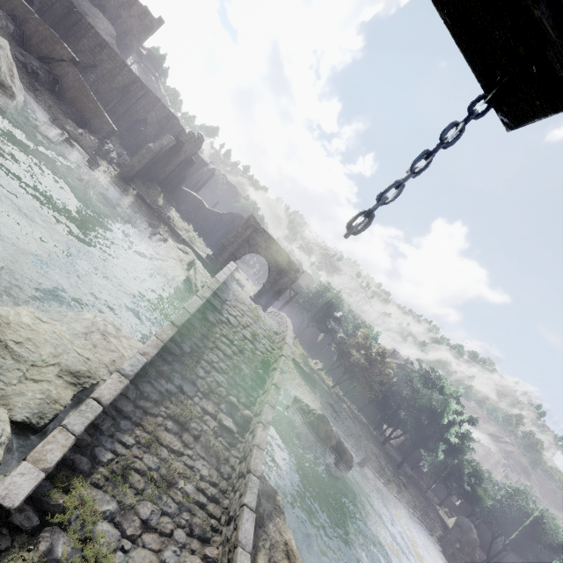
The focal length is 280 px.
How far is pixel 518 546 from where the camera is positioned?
37.0 m

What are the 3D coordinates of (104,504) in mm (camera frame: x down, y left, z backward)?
(3599, 2861, -4543)

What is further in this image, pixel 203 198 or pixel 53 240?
pixel 203 198

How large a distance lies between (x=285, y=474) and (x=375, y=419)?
44504mm

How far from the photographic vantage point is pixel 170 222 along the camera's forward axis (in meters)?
26.2

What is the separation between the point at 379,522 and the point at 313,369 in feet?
47.8

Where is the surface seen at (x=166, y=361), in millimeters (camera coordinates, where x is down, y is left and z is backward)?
(2164, 3086, -7566)

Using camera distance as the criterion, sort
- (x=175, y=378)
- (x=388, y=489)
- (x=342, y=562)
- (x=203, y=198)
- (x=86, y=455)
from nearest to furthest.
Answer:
1. (x=86, y=455)
2. (x=175, y=378)
3. (x=342, y=562)
4. (x=388, y=489)
5. (x=203, y=198)

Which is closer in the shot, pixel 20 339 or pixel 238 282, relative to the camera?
pixel 20 339

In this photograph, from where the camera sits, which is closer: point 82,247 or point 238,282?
point 82,247

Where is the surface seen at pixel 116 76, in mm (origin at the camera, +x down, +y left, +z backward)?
(-24011, 19281, -32906)

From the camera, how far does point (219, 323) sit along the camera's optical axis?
988cm

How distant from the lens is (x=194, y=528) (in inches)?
213

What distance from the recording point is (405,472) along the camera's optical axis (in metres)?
36.2

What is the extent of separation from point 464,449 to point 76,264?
4331 centimetres

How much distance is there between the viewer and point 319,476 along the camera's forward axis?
17.8m

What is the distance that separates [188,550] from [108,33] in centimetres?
7567

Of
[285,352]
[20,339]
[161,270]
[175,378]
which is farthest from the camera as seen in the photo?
[161,270]

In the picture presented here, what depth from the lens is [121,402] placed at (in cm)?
600

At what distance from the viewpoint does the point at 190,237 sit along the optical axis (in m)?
27.4

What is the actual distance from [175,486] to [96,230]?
1638 centimetres

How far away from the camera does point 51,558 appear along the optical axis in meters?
3.53

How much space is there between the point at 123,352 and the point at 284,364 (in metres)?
5.13
